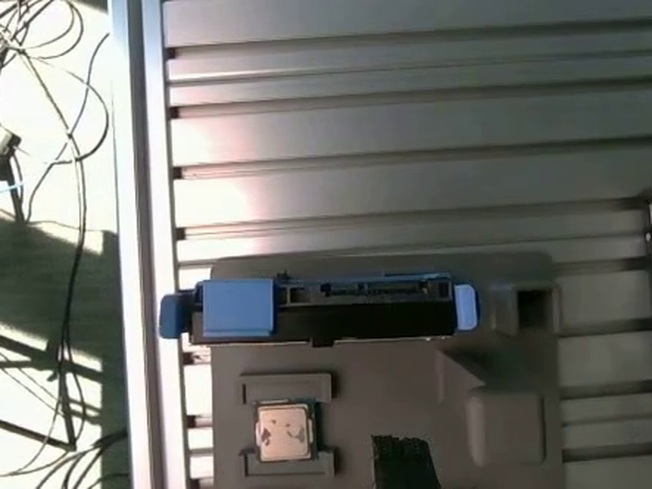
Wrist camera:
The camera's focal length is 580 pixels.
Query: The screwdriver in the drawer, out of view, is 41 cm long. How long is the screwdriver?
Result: The screwdriver is 41 cm long.
Query: Give the depth of the small square chip at 286,432 relative to the camera.
Result: 35 cm
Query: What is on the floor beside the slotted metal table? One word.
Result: Cables
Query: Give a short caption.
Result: Computer parts on a grey fixture
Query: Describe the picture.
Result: A square computer chip and a long black part with blue ends sit on a grey molded fixture on a slotted metal table, with tangled cables on the floor to the left.
